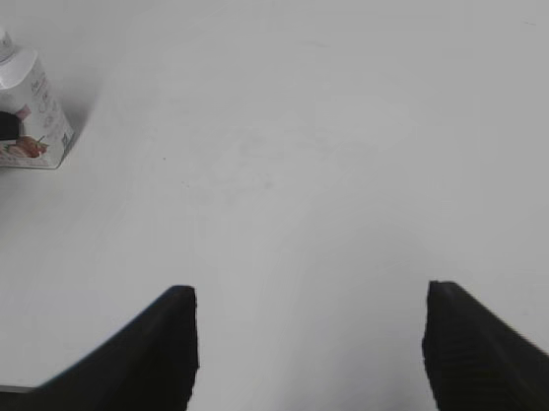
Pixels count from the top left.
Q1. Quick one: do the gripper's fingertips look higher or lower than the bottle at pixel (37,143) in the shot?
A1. Lower

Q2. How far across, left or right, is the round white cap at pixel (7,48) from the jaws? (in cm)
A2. Left by 23.4 cm

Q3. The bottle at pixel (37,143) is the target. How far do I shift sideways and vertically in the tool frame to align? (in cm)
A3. Left by 23.6 cm and down by 4.4 cm

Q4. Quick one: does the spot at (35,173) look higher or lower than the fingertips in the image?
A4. Higher

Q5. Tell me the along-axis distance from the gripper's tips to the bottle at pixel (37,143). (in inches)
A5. Around 12.8 in

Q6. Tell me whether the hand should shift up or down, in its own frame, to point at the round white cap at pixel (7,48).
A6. Up

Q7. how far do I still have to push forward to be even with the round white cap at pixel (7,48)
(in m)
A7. Around 0.311 m

